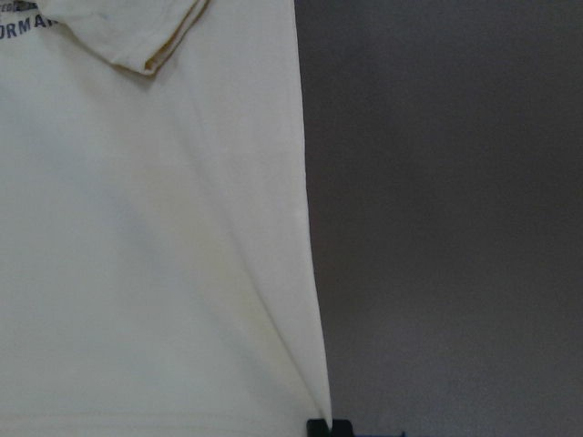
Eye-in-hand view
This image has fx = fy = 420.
Point x=269, y=346 is how far from the camera? Answer in inches. Answer in JSON.
=> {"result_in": 8.4}
Let me check the distance from point x=269, y=346 to point x=241, y=146. Answer in inches. Answer in JSON.
=> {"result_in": 4.4}
I want to know how far point x=182, y=201 is from the camera. Answer in inches. Answer in JSON.
=> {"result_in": 9.7}
Estimate the camera's range to point x=149, y=194. Answer in inches. Answer in JSON.
=> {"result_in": 9.8}
Along the viewing direction, how far away is point x=384, y=66? Answer in inches. Answer in JSON.
=> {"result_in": 9.2}
